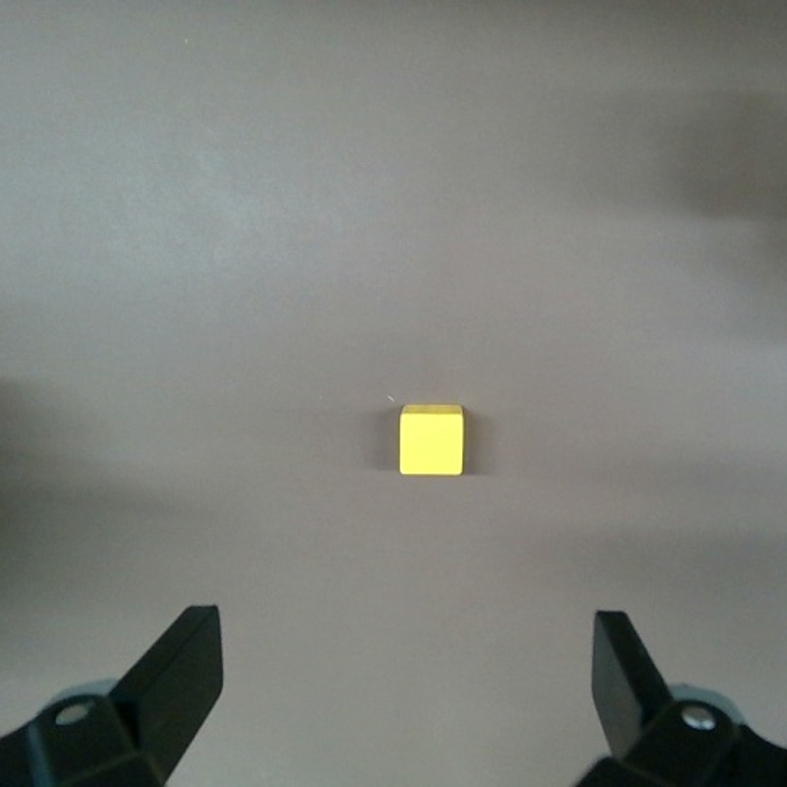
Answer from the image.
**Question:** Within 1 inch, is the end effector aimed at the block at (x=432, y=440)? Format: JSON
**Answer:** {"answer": true}

